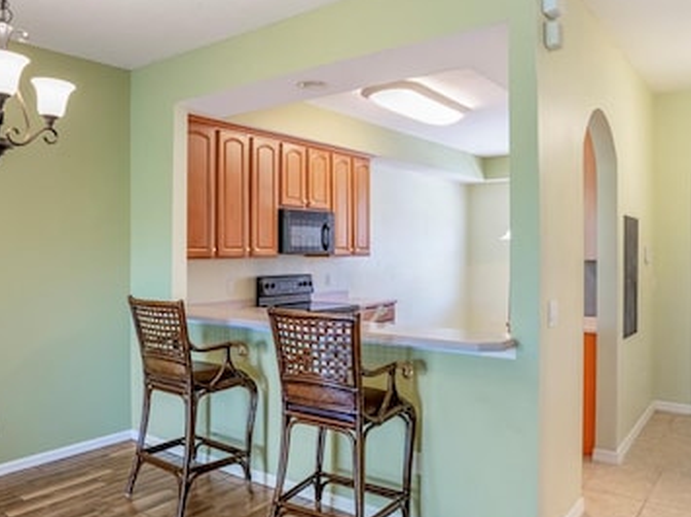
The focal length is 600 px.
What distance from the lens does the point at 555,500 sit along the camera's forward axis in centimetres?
279

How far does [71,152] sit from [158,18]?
1.11 m

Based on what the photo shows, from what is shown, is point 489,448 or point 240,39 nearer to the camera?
point 489,448

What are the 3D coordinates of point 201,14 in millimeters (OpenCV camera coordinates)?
(-778, -1301, 3186)

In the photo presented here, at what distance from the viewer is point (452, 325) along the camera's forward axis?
26.6ft

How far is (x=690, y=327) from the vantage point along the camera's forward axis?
5.17 metres

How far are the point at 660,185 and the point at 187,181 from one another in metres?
3.88

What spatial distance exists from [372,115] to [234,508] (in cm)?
363

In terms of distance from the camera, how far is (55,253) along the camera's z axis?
367cm

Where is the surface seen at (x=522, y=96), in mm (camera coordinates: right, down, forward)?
(719, -669, 2591)

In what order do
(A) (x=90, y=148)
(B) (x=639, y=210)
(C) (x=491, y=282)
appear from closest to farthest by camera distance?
(A) (x=90, y=148), (B) (x=639, y=210), (C) (x=491, y=282)

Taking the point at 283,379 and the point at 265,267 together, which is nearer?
the point at 283,379

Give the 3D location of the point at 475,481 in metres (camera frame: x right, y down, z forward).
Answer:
(0.57, 0.99, 2.69)

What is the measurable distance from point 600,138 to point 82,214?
331 centimetres

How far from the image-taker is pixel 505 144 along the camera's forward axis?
22.6 feet

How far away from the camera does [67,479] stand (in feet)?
11.0

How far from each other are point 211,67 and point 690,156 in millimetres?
3898

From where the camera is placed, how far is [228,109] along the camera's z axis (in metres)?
3.91

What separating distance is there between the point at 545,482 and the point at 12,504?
8.70 feet

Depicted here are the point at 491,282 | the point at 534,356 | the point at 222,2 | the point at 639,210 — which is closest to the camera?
the point at 534,356

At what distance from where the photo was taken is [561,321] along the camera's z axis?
2.85m

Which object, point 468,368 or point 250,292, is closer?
point 468,368

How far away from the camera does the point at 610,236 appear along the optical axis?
3.99 meters
